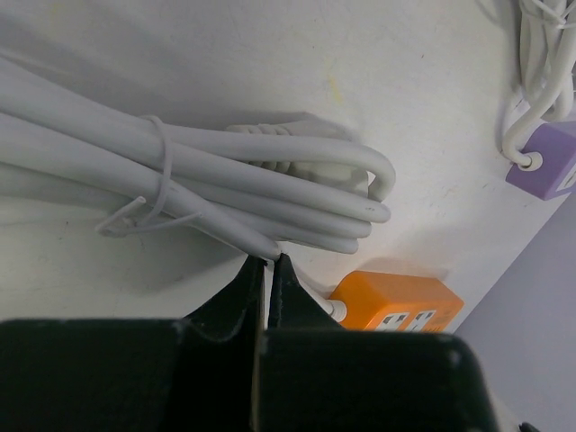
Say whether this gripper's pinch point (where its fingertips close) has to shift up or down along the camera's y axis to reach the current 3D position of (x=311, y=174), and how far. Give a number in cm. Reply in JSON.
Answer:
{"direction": "up", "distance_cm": 3.3}

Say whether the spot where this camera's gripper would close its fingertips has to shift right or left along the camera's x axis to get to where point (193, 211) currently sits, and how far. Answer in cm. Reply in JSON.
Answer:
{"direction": "left", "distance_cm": 2.0}

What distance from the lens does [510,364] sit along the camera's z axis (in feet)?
1.796

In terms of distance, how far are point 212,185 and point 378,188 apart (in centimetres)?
7.0

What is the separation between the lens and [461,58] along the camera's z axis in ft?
0.519

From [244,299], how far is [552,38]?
0.536 feet

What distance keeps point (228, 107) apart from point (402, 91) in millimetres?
81

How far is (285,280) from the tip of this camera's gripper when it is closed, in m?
0.040

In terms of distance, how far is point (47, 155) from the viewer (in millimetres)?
71

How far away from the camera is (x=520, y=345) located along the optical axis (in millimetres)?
537

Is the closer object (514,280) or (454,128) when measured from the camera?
(454,128)

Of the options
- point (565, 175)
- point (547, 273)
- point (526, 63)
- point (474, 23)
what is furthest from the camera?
point (547, 273)

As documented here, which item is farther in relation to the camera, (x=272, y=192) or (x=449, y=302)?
(x=449, y=302)

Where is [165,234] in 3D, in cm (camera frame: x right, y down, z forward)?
(-4.3, 0.6, 12.6)

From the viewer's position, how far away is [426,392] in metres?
0.030

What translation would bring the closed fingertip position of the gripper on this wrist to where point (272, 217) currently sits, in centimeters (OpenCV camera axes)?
(0.1, -1.8, -2.6)

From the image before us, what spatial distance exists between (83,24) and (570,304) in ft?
2.059

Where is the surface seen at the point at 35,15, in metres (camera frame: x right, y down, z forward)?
(-0.053, -0.043, 0.074)

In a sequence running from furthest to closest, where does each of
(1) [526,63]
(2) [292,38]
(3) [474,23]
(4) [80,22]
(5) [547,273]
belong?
1. (5) [547,273]
2. (1) [526,63]
3. (3) [474,23]
4. (2) [292,38]
5. (4) [80,22]

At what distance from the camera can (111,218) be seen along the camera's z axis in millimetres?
94

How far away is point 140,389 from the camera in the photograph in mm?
30

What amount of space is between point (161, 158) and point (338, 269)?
0.482ft

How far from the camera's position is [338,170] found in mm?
131

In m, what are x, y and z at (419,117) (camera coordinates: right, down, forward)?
(0.064, -0.048, 0.168)

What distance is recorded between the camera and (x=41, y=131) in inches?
2.75

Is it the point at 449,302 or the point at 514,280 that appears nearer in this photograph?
the point at 449,302

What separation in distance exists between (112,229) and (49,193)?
0.69 inches
